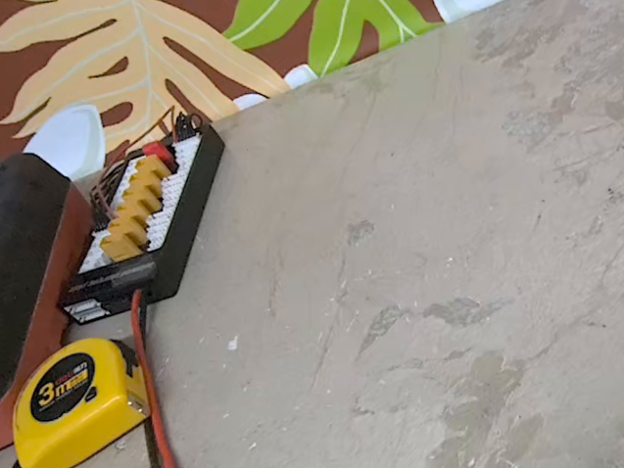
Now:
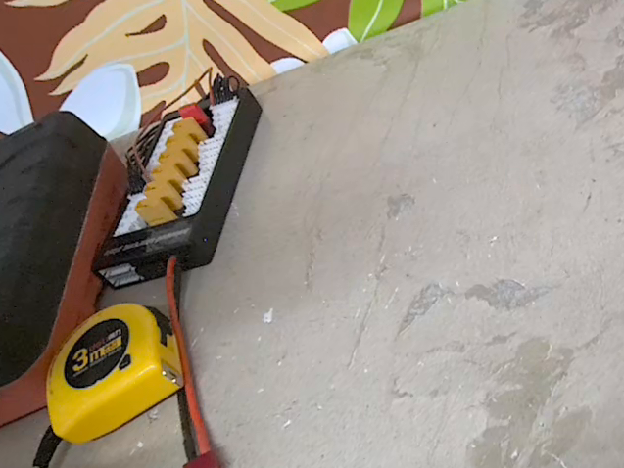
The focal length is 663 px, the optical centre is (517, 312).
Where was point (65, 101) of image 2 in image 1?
[28, 143]
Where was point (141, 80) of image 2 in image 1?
[105, 121]
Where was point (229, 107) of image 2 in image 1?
[192, 143]
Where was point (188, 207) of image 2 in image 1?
[152, 241]
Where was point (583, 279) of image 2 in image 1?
[534, 294]
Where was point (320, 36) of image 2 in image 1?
[281, 72]
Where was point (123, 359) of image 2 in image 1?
[89, 392]
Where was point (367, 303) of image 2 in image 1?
[329, 326]
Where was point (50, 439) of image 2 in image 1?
out of view
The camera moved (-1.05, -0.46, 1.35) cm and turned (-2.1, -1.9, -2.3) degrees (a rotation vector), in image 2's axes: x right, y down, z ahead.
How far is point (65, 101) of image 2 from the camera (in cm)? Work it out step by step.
Same point in image 1: (28, 143)
Lens distortion: small, but non-square pixels can throw off triangulation
Estimated depth ≈ 52.0 cm
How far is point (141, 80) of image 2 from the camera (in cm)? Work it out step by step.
Same point in image 1: (105, 121)
Lens distortion: small, but non-square pixels can throw off triangulation
Estimated depth ≈ 51.5 cm
